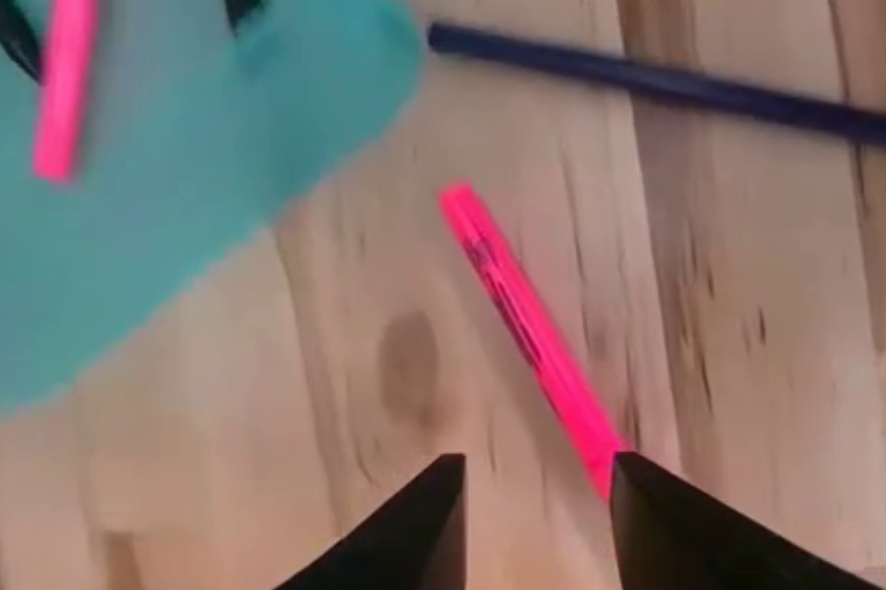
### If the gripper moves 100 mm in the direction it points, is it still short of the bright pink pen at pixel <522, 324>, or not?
no

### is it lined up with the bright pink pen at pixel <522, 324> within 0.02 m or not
yes

